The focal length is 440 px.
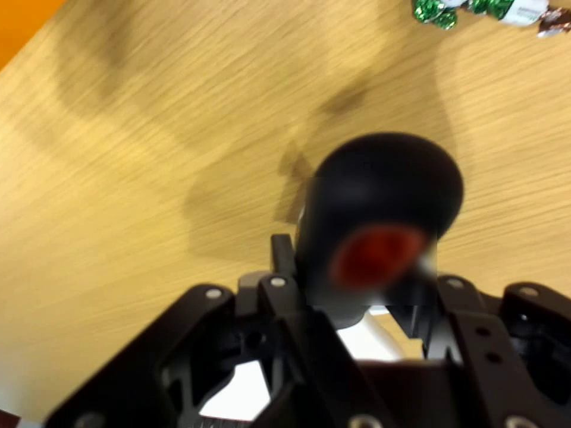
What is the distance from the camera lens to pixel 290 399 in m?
0.087

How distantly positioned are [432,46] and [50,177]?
39.3cm

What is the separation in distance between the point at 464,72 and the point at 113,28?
0.258m

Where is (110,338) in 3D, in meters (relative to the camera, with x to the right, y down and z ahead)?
(-0.321, 0.229, 0.780)

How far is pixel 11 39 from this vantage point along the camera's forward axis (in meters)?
1.174

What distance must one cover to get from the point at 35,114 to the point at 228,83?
0.191 meters

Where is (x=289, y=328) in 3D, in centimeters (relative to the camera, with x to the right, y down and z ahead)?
(0.1, 2.6, 9.8)

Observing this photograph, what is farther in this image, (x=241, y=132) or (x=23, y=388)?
(x=23, y=388)

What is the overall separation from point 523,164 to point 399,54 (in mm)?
151

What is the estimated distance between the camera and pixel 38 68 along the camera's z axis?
34.9cm

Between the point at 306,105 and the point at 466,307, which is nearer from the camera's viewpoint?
the point at 466,307

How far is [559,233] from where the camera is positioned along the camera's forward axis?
17.26 inches

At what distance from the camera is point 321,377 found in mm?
84

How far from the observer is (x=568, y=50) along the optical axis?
30.4 cm

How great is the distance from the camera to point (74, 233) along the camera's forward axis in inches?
21.08

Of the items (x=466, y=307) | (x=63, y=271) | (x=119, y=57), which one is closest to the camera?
(x=466, y=307)

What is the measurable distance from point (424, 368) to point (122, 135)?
0.367 meters

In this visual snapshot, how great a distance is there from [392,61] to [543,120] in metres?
0.127

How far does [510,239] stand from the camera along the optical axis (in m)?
0.454

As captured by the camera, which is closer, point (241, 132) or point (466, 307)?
point (466, 307)

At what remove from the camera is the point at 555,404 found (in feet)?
0.382

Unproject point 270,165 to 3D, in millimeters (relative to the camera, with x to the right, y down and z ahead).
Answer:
(-14, -46, 409)

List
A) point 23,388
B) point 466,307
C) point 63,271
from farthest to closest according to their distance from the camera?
point 23,388
point 63,271
point 466,307
